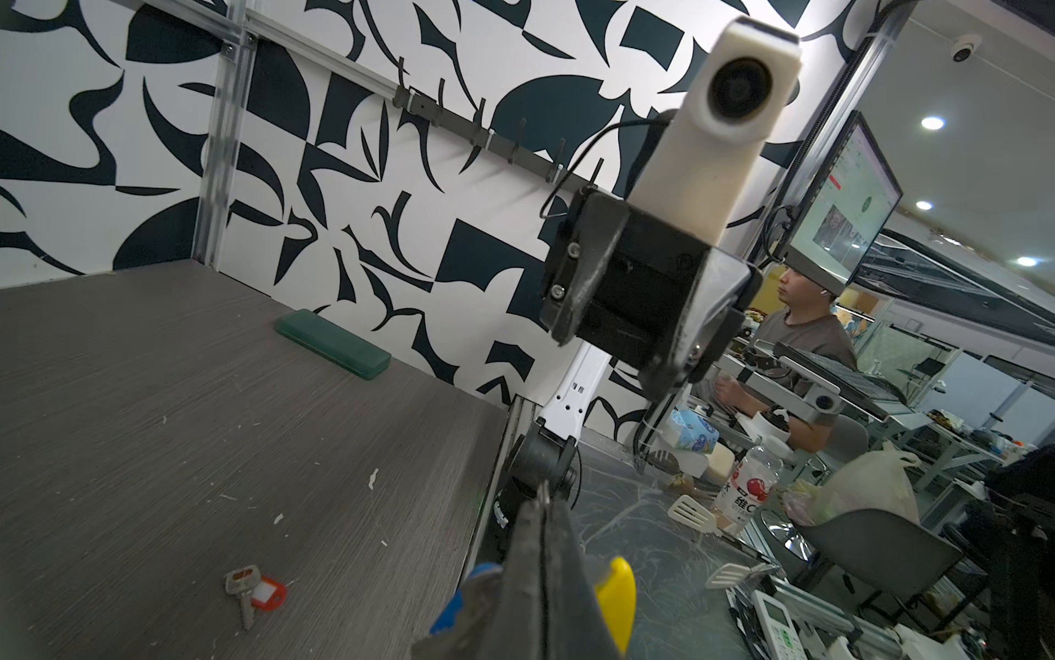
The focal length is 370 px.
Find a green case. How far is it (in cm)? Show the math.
Position in the image: (320, 335)
Opposite edges: (283, 315), (383, 369)
Size in pixels = √((383 − 283)² + (369 − 315)²) = 114 px
True size ≈ 20.4 cm
Distance from the camera = focal length × true size ÷ size in pixels = 370 × 20.4 ÷ 114 = 66.2 cm
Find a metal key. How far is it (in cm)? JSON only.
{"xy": [239, 583], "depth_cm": 33.9}
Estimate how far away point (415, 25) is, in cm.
66.2
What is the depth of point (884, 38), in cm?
58.7
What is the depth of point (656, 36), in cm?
64.3
